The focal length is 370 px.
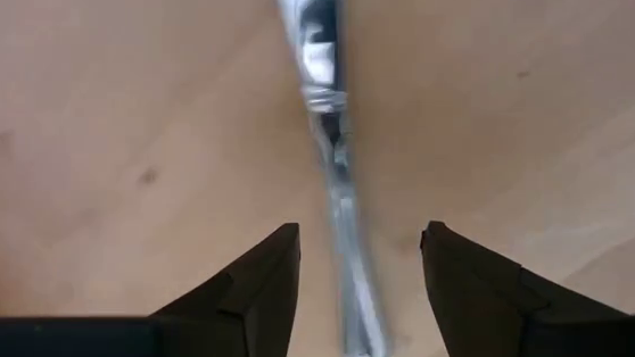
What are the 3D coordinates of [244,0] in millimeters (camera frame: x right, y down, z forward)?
(-21, -52, 109)

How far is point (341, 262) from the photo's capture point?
5.50 inches

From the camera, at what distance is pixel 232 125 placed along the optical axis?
12.3 centimetres

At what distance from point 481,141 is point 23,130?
0.513 feet

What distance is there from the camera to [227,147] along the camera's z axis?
0.126 m

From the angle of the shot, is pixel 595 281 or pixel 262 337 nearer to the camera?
pixel 262 337

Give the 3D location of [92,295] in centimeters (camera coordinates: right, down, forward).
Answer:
(-9.4, 4.9, 15.6)

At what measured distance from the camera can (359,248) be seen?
13.7 centimetres

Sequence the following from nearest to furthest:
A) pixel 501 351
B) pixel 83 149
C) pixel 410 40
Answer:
pixel 501 351 → pixel 410 40 → pixel 83 149

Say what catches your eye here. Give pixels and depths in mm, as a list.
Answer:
- knife [331,152]: 124 mm

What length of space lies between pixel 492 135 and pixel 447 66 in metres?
0.027

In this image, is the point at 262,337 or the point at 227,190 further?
the point at 227,190

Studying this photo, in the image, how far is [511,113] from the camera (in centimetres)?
11.4

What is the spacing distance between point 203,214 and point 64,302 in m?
0.080

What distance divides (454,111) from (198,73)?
82 millimetres

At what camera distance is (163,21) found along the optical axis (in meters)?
0.112

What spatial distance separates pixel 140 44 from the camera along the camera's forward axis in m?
0.116

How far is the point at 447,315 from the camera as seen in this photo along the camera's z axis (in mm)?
88
